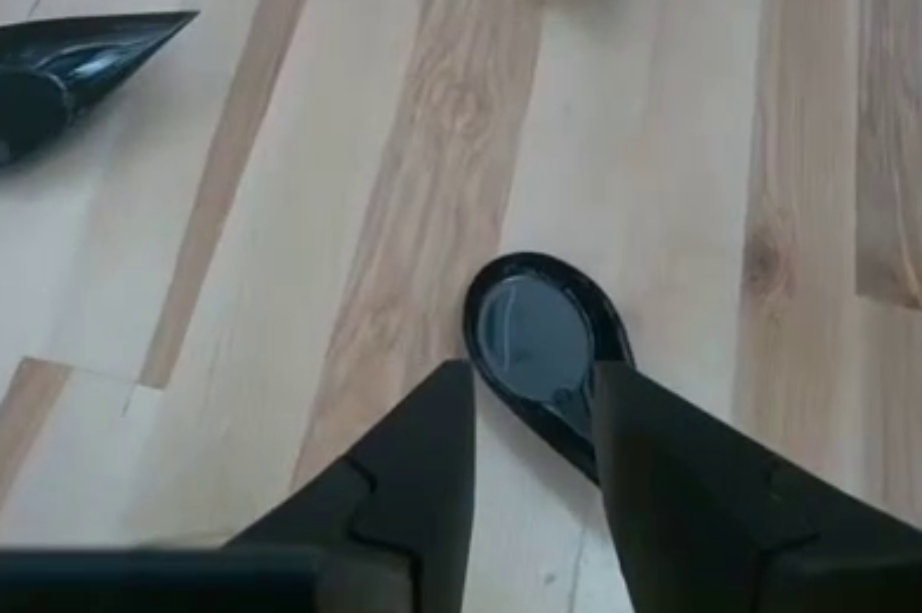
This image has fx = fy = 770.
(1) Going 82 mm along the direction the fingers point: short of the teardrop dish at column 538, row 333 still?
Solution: yep
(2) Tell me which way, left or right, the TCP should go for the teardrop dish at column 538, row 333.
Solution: To grasp the teardrop dish at column 538, row 333, the jaws have to slide right.
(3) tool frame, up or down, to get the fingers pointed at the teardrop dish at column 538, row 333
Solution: For pointing at the teardrop dish at column 538, row 333, the required vertical shift in the gripper's own frame is down.
